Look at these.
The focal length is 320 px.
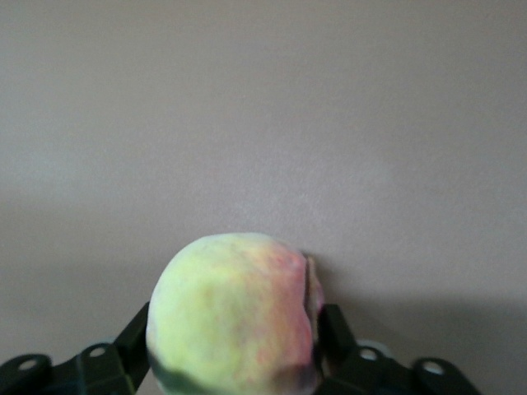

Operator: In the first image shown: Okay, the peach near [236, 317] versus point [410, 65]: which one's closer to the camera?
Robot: the peach near [236, 317]
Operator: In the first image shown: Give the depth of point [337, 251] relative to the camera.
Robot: 0.169 m
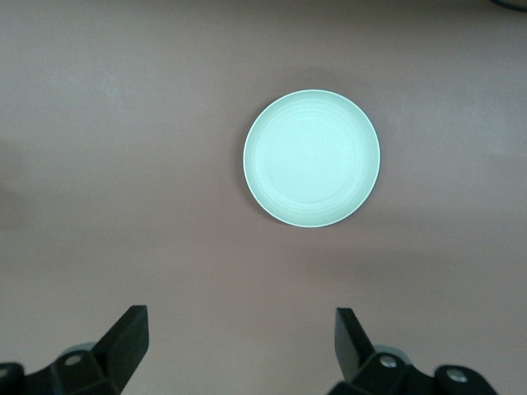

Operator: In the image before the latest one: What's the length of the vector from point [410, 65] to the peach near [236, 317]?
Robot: 0.160 m
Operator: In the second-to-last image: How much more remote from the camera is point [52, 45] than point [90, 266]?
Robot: 0.047 m
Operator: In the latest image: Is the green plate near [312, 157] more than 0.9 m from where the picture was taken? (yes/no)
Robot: no
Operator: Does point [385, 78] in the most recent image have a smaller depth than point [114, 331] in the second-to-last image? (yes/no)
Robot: no
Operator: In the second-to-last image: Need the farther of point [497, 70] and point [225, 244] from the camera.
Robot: point [497, 70]
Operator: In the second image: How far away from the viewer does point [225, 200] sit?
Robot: 0.557 m
